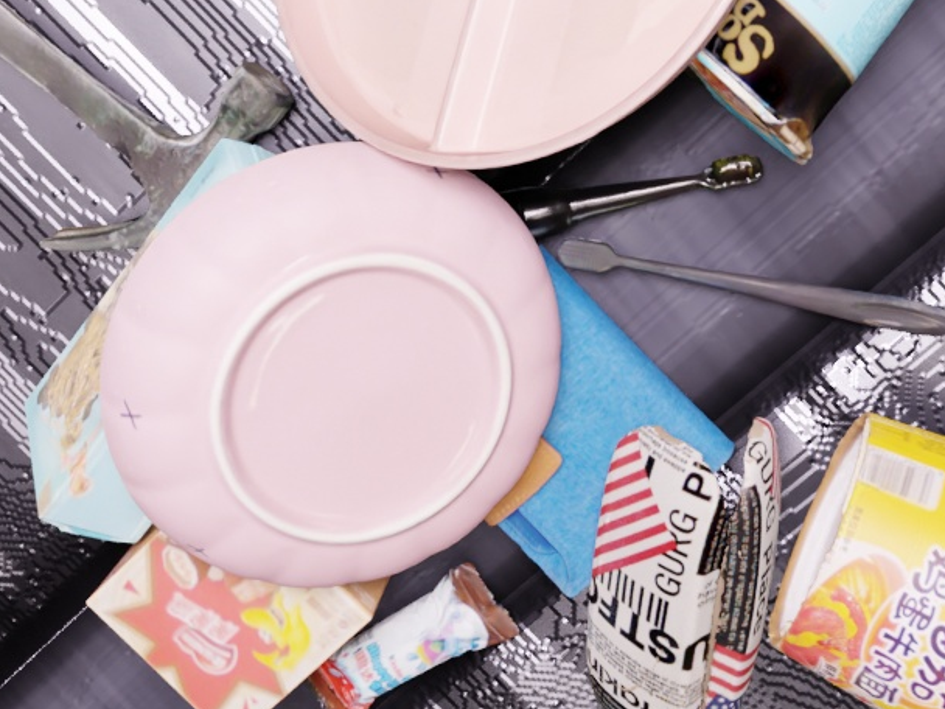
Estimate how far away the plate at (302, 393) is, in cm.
56.8
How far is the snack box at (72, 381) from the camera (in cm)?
62.3
